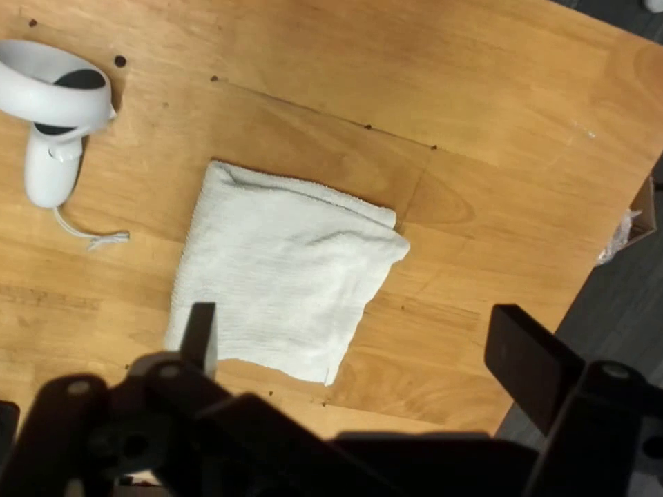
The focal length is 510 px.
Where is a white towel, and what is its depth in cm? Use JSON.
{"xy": [291, 252], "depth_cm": 49.3}
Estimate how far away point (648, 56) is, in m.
0.46
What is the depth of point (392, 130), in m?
0.47
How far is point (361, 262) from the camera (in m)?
0.49
